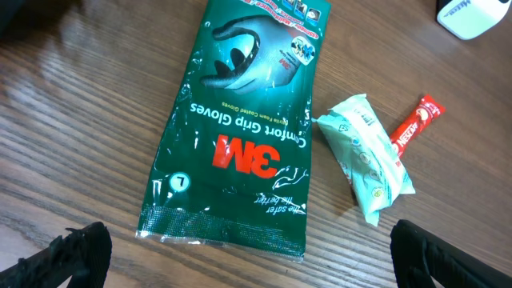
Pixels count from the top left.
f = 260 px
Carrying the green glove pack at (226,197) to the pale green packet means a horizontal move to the right in the frame.
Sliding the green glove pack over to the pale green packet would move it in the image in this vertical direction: up.
